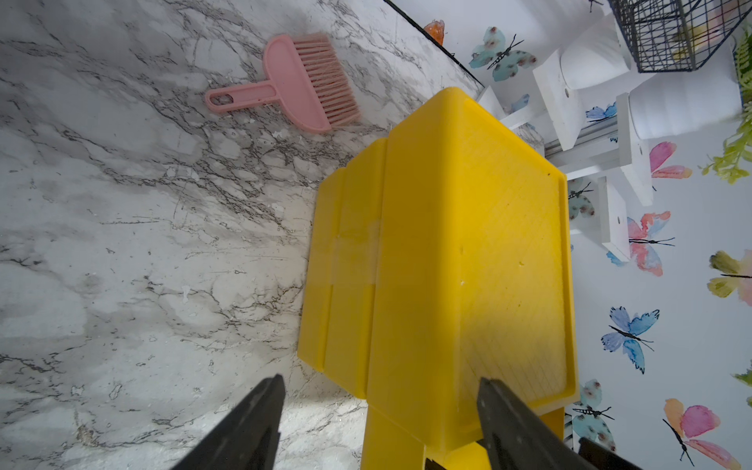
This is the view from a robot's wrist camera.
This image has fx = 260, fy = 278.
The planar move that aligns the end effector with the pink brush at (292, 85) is 110 millimeters left and 100 millimeters up.
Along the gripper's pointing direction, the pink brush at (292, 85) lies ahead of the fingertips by 320 millimeters.
